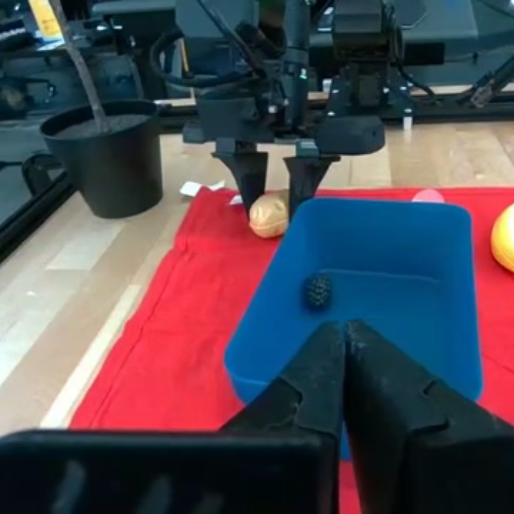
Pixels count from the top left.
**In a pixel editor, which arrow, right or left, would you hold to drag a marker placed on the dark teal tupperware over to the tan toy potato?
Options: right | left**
left

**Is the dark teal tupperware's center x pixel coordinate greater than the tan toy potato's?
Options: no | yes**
yes

